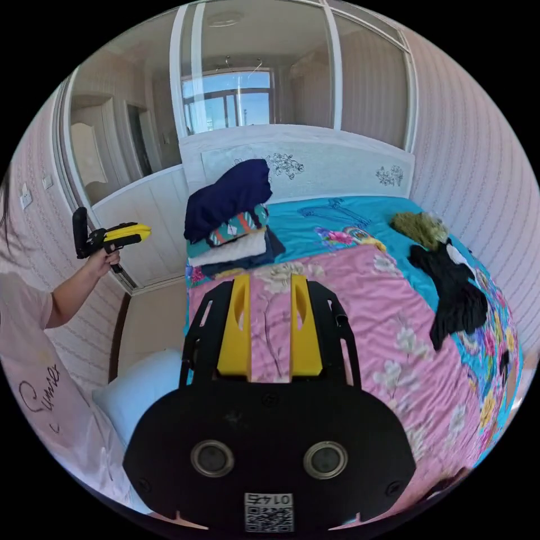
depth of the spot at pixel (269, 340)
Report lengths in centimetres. Maybe 46.1 cm.
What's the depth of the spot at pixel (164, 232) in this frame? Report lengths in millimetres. 1106 mm.
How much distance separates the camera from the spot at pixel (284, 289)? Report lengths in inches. The spot at pixel (284, 289) sits about 23.1 in away.
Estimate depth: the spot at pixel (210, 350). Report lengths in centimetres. 6.6 cm or so.
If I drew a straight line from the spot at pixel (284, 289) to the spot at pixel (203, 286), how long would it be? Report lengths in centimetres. Approximately 33.8 cm.
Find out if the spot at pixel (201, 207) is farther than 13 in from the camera yes
